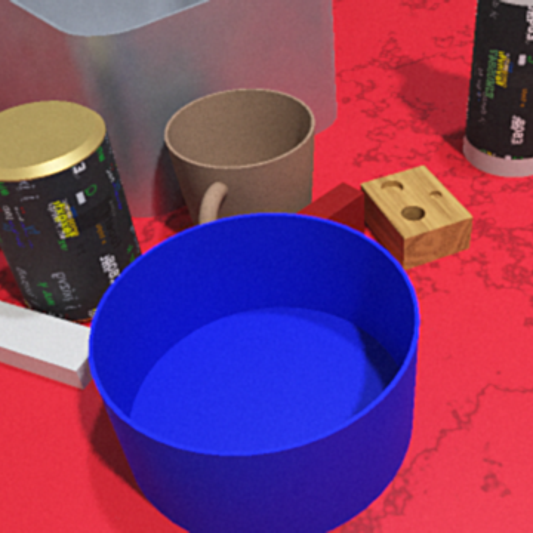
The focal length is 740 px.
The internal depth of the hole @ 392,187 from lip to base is 5 millimeters.
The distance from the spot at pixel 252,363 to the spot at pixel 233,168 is 109 millimeters.
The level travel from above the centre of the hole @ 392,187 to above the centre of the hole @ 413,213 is 30 millimeters.
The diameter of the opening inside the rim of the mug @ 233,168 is 87 millimeters.
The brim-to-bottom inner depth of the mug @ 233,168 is 71 millimeters.
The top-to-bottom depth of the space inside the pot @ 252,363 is 69 millimeters.
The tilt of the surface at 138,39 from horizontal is 90 deg.
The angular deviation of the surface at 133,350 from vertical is 0 deg.
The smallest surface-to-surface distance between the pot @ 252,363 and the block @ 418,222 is 56 millimeters.
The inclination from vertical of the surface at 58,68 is 0 deg.
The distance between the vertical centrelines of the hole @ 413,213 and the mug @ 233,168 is 107 millimeters.
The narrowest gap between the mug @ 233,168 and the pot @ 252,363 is 12 millimeters.
